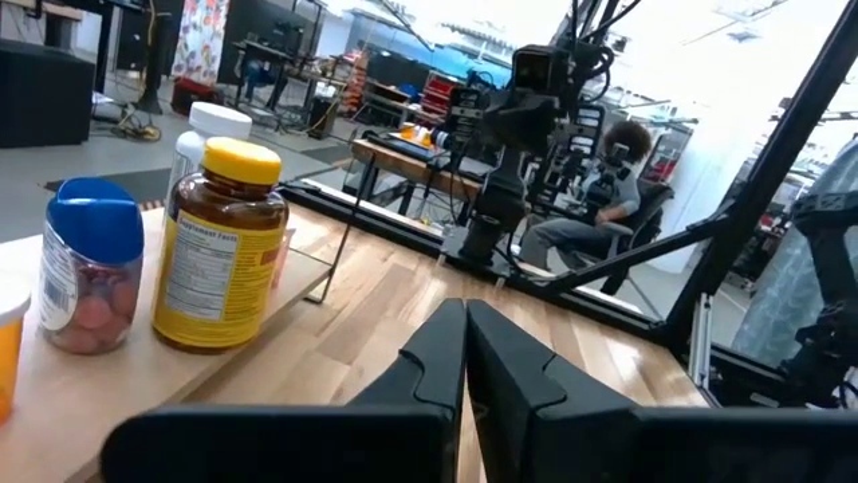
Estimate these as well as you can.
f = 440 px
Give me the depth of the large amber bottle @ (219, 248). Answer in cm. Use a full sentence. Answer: The large amber bottle @ (219, 248) lies at roughly 26.8 centimeters from the camera.
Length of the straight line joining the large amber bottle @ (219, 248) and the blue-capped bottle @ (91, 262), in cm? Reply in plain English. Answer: Straight-line distance, the large amber bottle @ (219, 248) to the blue-capped bottle @ (91, 262): 6.5 centimeters.
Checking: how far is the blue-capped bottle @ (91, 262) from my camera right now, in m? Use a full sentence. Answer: In camera coordinates, the blue-capped bottle @ (91, 262) has a depth of 0.239 meters.
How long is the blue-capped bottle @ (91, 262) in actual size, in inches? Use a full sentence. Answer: Judging from the image, the blue-capped bottle @ (91, 262) is about 4.1 inches long.
